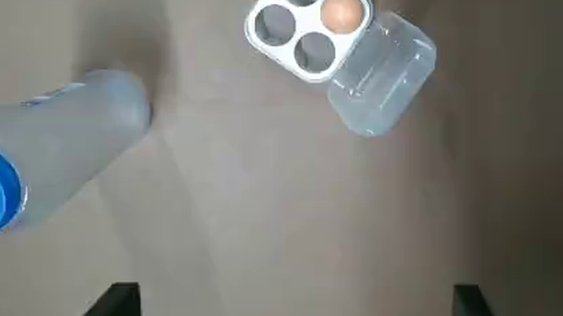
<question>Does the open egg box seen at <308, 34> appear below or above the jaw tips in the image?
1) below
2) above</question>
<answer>2) above</answer>
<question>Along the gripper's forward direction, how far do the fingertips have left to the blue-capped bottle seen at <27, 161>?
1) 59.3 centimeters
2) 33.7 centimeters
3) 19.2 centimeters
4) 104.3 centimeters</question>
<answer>3) 19.2 centimeters</answer>
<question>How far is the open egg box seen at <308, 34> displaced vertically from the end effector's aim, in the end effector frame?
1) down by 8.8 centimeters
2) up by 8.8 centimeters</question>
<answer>2) up by 8.8 centimeters</answer>
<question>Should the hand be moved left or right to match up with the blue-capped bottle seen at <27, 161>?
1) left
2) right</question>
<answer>1) left</answer>
